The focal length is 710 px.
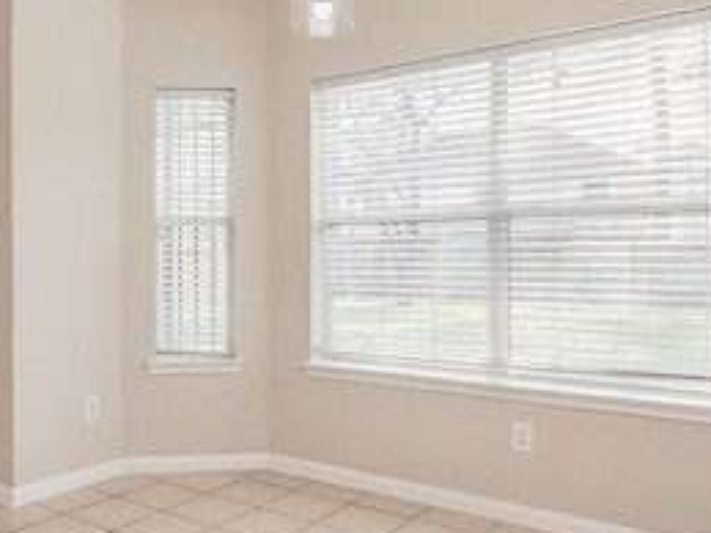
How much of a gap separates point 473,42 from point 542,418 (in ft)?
5.62

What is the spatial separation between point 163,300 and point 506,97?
2.06 metres

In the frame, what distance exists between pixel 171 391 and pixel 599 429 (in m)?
2.11

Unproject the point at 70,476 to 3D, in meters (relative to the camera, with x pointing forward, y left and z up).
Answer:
(3.48, 1.49, -1.09)

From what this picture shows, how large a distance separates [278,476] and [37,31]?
8.68 feet

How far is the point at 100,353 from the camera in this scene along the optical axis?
3669mm

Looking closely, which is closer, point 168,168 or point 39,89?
point 39,89

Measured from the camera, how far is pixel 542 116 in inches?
131

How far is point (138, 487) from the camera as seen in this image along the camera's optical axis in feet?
11.7

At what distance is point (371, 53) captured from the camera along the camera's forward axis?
3673 millimetres

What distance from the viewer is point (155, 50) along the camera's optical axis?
3823mm

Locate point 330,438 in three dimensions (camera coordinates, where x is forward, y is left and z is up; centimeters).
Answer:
(382, 17, -90)

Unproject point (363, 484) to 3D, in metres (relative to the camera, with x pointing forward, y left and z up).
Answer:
(3.72, 0.00, -1.11)

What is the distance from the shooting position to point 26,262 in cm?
325

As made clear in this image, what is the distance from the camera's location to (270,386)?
13.1 ft

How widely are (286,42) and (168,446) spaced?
7.64 ft

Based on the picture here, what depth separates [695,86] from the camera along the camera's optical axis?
10.1ft

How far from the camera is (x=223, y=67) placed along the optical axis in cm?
390

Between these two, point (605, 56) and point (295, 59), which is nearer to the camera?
point (605, 56)

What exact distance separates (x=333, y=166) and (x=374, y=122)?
32 centimetres
